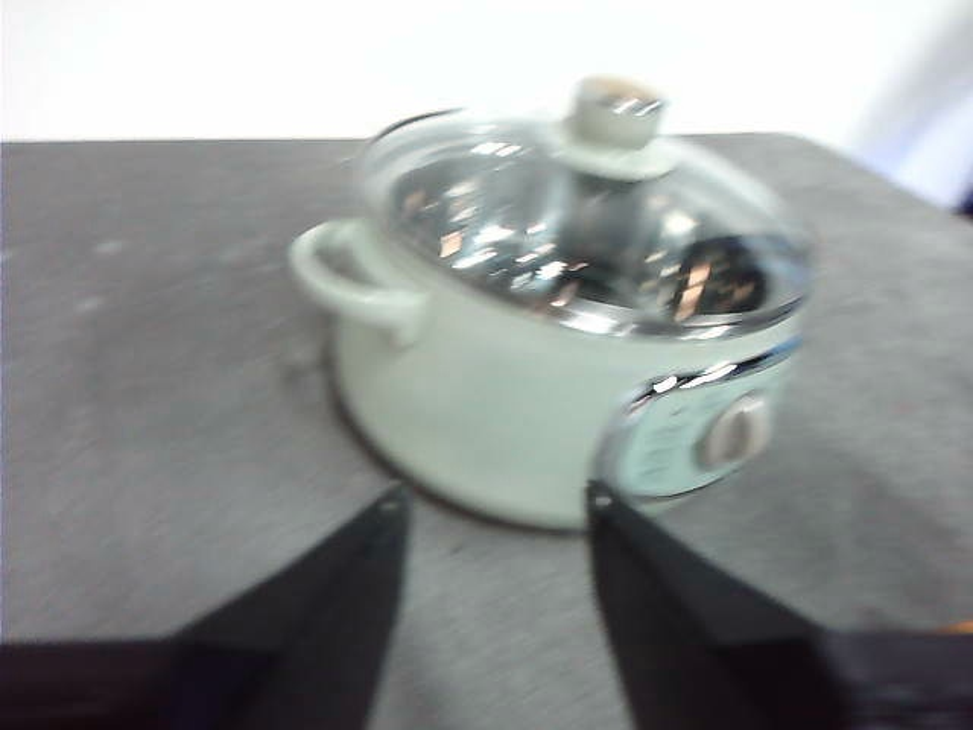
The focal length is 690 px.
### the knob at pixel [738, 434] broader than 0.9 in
yes

